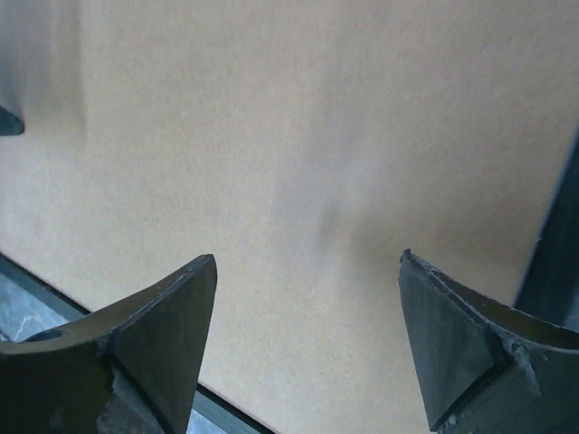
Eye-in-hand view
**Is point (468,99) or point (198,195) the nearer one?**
point (468,99)

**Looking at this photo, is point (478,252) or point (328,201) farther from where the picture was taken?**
point (328,201)

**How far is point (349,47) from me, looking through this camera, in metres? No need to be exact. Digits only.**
0.17

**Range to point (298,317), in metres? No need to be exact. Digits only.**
0.20

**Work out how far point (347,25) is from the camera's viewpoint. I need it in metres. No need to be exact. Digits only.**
0.16

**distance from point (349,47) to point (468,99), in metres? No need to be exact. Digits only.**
0.05

